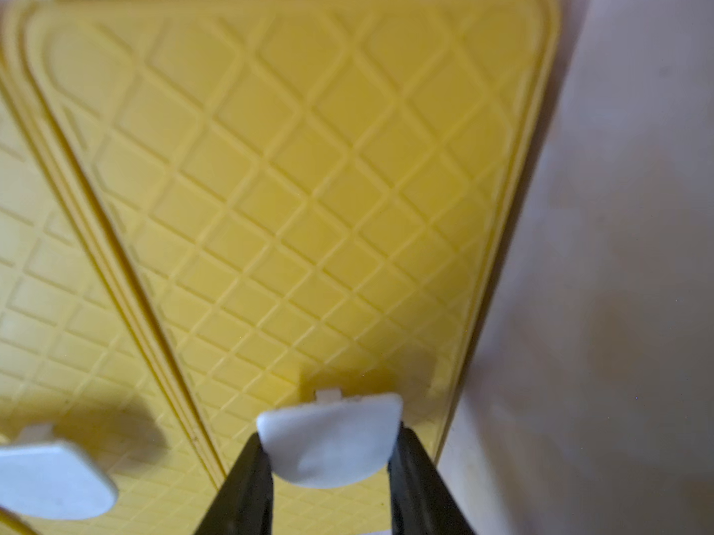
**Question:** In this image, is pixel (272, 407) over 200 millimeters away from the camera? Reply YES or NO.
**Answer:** NO.

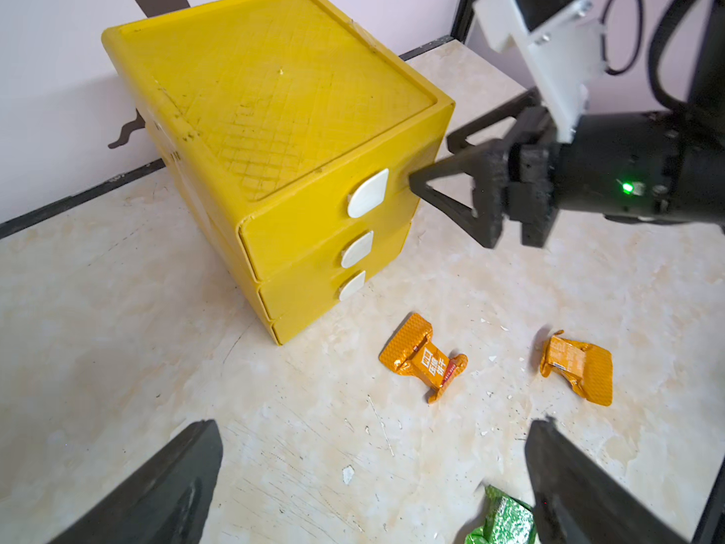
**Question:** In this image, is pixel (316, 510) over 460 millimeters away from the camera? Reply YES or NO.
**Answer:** NO.

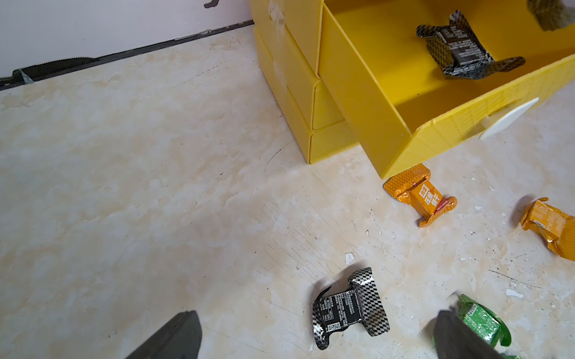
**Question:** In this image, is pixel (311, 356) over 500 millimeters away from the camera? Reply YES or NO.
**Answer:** NO.

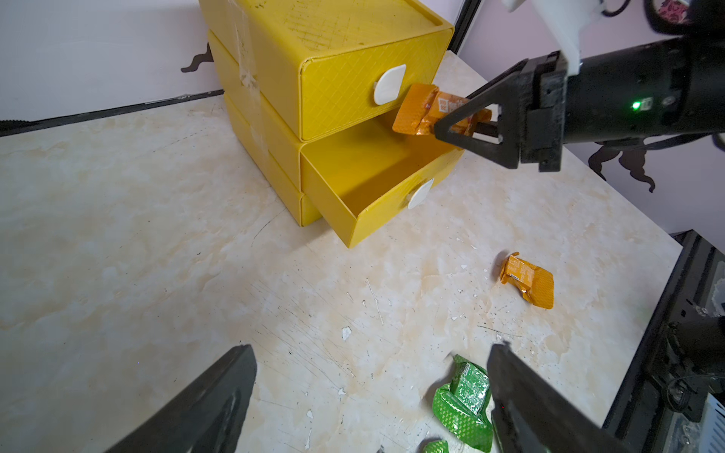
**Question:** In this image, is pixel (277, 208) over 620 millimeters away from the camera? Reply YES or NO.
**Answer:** NO.

